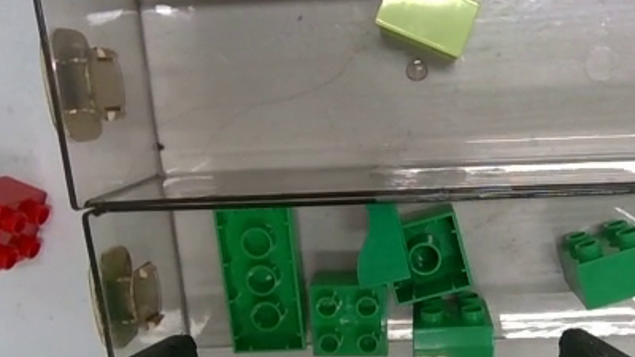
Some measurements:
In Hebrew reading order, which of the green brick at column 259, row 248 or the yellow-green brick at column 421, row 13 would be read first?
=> The yellow-green brick.
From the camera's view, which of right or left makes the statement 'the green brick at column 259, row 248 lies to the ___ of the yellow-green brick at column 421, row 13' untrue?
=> Right.
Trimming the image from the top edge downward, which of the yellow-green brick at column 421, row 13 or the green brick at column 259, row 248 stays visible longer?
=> The green brick.
